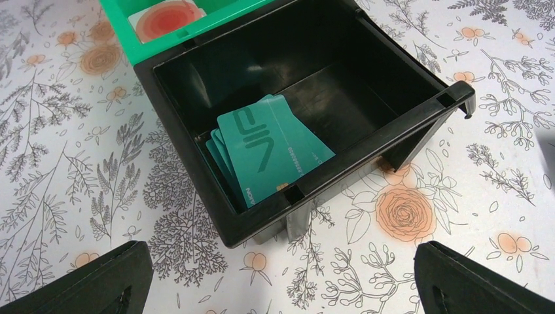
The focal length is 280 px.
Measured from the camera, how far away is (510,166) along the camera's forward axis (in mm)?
205

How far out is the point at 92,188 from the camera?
0.707 feet

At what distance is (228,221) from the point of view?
0.386 feet

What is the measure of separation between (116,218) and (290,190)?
0.151m

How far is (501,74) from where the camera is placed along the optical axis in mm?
240

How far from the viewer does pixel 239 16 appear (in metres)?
0.173

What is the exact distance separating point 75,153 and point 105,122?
0.034m

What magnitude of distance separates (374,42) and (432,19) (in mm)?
113

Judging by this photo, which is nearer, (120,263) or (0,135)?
(120,263)

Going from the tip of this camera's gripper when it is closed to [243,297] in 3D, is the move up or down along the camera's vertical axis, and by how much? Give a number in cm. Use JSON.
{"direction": "down", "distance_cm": 5.5}

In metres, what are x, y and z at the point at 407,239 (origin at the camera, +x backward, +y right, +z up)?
(-0.187, 0.085, -0.055)

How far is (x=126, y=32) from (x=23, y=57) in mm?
197

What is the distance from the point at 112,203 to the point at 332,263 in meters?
0.164

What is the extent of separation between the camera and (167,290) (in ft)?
0.594

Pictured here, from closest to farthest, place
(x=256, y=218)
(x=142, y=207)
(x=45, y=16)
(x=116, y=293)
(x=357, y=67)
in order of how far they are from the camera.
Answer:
(x=116, y=293), (x=256, y=218), (x=142, y=207), (x=357, y=67), (x=45, y=16)

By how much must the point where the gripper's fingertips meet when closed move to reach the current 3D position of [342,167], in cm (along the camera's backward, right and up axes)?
(-3.1, 2.6, 2.9)

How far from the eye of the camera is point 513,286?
6.2 centimetres

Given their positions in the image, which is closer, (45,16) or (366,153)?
(366,153)

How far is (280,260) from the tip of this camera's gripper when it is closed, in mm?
96

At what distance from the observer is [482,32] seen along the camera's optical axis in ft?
0.863

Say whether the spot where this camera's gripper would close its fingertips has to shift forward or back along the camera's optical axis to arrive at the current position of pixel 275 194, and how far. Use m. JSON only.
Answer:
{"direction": "forward", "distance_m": 0.026}

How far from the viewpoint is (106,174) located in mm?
220

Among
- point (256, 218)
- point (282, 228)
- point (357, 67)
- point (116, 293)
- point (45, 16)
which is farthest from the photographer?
point (45, 16)

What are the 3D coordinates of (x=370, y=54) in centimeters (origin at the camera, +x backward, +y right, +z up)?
(-21.8, 7.1, 7.9)

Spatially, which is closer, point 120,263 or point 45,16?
point 120,263

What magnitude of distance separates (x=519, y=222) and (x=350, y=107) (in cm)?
13.9

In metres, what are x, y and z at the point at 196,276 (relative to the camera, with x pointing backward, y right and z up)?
(-0.184, -0.054, -0.078)
